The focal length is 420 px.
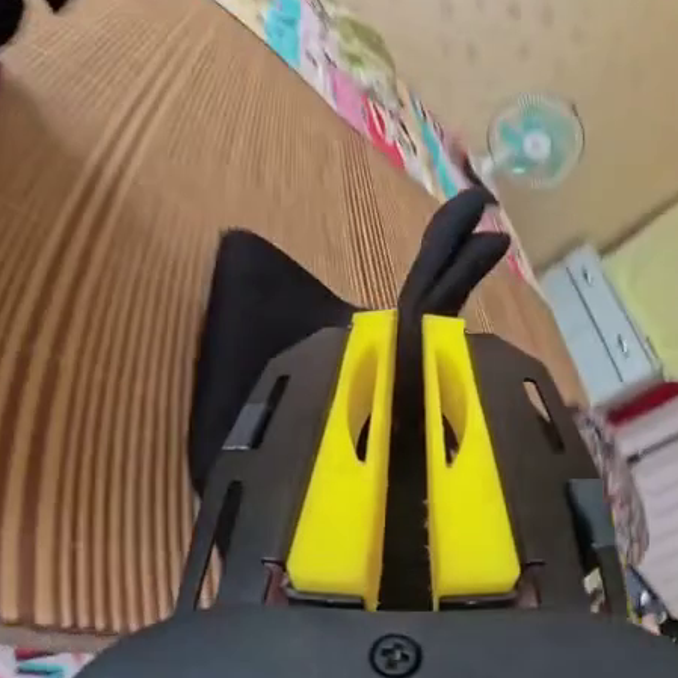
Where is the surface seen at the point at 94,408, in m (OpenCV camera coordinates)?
(-0.170, 0.048, 0.271)

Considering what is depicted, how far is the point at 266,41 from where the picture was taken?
32.24 inches

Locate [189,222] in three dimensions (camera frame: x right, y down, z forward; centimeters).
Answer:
(-15.8, -11.8, 42.6)

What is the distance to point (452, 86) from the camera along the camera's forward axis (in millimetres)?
1719

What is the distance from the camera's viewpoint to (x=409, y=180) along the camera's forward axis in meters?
1.102

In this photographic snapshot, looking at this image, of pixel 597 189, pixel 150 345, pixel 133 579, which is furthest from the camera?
pixel 597 189

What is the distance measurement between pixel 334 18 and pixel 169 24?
1.001m

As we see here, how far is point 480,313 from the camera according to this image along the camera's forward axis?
0.976m

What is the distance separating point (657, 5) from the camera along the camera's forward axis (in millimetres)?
1261

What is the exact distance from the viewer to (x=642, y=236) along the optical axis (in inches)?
95.81

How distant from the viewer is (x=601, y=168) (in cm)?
211.2

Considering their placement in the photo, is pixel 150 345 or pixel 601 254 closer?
pixel 150 345

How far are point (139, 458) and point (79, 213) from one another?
0.686 feet

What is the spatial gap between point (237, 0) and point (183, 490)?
3.360 feet

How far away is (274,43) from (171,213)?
2.328 feet

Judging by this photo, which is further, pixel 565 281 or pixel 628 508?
pixel 565 281

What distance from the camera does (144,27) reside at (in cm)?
49.7

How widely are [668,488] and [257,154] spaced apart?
3.148 m

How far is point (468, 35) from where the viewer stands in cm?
151.0

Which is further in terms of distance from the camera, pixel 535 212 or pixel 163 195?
pixel 535 212

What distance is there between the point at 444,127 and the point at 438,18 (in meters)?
0.546

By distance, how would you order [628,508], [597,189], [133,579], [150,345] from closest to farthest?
[133,579], [150,345], [628,508], [597,189]

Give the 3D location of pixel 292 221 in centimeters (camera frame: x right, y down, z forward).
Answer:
(-6.8, -16.2, 58.1)
